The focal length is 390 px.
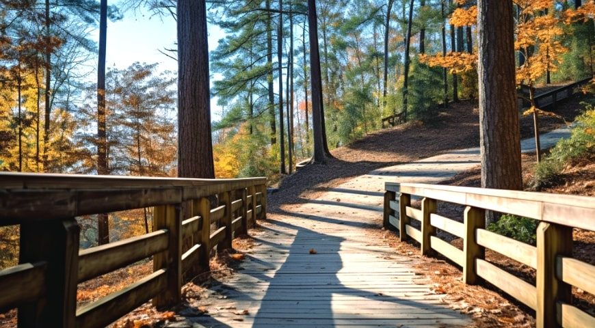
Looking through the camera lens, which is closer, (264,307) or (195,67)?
(264,307)

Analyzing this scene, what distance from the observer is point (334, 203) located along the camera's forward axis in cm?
1223

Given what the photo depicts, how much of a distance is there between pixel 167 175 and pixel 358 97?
1360 cm

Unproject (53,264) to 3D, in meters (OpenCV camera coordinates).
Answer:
(-1.17, 0.48, 1.85)

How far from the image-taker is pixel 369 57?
29828mm

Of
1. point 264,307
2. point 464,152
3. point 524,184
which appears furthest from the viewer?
point 464,152

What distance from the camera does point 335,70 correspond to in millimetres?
32062

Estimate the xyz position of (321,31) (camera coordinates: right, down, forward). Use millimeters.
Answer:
(1910, -10411, 30312)

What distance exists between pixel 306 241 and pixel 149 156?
38.2 feet

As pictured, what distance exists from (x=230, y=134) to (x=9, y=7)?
54.7 feet

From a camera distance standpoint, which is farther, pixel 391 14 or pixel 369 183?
pixel 391 14

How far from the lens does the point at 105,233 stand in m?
14.9

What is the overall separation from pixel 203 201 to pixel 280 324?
174 centimetres

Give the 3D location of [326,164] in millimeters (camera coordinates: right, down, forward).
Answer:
(1413, 17, 18734)

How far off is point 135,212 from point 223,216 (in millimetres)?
12809

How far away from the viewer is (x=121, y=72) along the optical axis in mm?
16156

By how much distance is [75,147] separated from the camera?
1427cm

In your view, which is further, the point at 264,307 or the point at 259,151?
the point at 259,151

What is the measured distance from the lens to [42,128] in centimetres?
1484

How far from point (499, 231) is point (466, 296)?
2335 mm

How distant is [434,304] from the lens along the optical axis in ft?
11.0

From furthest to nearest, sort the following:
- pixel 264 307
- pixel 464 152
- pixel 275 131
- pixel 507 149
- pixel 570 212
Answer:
pixel 275 131, pixel 464 152, pixel 507 149, pixel 264 307, pixel 570 212

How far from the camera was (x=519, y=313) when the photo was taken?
10.1 feet
